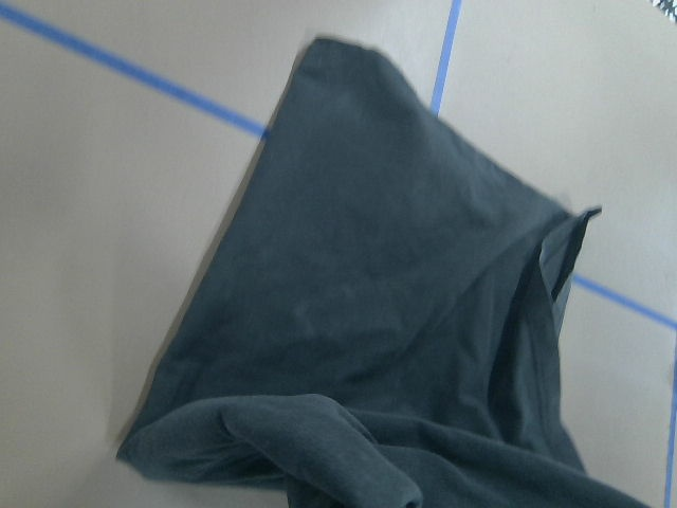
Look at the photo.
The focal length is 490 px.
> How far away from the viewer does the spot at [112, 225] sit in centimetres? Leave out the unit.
31.0
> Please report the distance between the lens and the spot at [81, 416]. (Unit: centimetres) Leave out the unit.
28.9
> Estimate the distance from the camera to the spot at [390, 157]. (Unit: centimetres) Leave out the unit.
39.6
